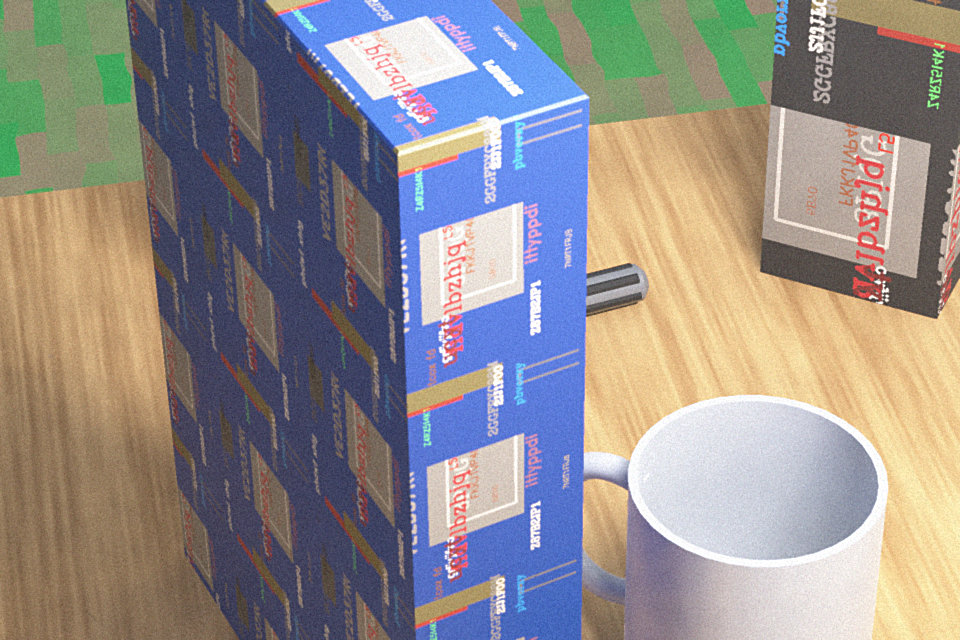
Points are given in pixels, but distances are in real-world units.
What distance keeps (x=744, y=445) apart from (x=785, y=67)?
20.9 centimetres

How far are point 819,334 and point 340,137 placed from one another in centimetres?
45.5

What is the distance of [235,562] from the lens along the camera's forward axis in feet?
3.314

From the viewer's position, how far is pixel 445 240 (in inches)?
29.85

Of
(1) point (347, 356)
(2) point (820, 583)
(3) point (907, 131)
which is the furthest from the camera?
(3) point (907, 131)

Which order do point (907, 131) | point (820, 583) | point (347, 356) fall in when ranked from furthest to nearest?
1. point (907, 131)
2. point (820, 583)
3. point (347, 356)

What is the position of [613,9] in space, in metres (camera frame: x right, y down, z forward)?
(0.123, -0.287, 2.547)

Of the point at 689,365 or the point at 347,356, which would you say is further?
the point at 689,365

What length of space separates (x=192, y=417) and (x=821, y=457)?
22.9 centimetres

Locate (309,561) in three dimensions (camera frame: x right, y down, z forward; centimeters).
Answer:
(-5.7, 8.1, 92.3)

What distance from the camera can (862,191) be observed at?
3.823ft

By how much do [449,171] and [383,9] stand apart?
69 millimetres

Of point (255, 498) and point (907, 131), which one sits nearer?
point (255, 498)

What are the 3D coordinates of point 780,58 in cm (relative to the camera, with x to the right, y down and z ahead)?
(12.5, -10.9, 114.5)

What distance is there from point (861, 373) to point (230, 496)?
0.306 meters

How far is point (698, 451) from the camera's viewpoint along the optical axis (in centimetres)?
100.2

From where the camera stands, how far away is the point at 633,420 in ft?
3.733

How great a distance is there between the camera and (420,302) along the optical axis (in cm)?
76.7

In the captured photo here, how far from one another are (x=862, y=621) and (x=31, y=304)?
42.2 centimetres

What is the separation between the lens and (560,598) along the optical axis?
86.6 cm

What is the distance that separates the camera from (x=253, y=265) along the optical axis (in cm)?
88.0

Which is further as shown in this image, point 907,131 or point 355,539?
point 907,131

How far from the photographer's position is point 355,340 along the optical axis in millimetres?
811
